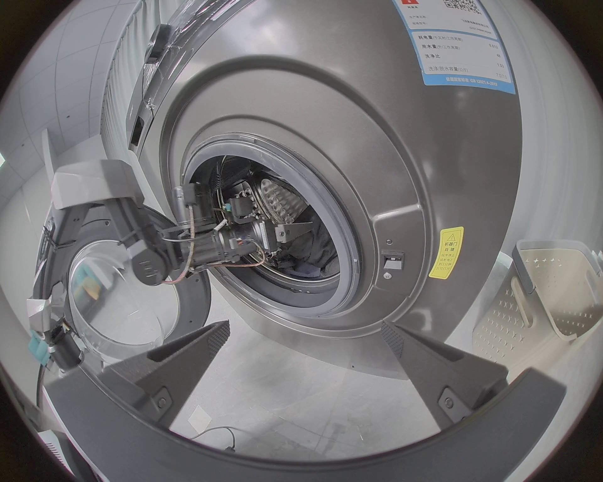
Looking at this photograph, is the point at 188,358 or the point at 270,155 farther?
the point at 270,155

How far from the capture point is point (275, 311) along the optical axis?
1.212 feet

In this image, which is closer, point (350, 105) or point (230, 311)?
point (350, 105)

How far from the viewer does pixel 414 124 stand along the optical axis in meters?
0.074

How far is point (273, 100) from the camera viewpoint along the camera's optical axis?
0.344 feet

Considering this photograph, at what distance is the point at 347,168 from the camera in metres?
0.117

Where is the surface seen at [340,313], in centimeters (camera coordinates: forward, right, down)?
(24.3, 6.3, 11.5)

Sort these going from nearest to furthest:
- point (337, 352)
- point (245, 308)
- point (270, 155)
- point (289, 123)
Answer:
point (289, 123) → point (270, 155) → point (337, 352) → point (245, 308)

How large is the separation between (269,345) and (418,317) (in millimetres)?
583

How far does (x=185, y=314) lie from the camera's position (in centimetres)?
33.1

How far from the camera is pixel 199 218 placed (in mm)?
202

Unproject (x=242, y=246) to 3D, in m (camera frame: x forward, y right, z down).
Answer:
(0.237, -0.089, 0.008)

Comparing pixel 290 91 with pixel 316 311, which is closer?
pixel 290 91

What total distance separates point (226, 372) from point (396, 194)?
2.535 ft

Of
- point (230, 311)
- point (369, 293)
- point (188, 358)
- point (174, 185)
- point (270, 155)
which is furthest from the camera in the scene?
point (230, 311)

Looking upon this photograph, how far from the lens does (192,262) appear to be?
0.658 feet

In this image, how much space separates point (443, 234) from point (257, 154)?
17.6 centimetres

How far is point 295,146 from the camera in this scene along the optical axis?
0.126 metres

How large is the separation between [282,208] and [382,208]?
1.529 feet

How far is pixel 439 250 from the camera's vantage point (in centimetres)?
11.0

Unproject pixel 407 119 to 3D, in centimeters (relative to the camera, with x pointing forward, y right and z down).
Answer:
(7.4, 6.5, -7.5)

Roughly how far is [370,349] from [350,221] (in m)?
0.279

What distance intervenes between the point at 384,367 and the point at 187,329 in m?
0.508
